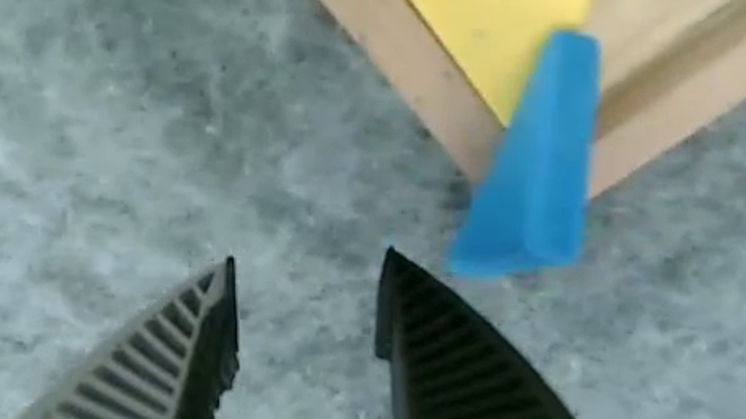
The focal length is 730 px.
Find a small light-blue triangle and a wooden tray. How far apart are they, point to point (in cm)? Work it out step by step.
Small light-blue triangle: at (545, 239), depth ≈ 10.3 cm
Wooden tray: at (695, 42), depth ≈ 10.7 cm
Offset across the image ≈ 3.6 cm
Depth offset = 10.7 − 10.3 = 0.4 cm
Distance = √(offset across the image² + depth offset²) = √(3.6² + 0.4²) = 3.6 cm
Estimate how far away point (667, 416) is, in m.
0.162
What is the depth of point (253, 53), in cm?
11.4
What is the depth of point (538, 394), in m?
0.092
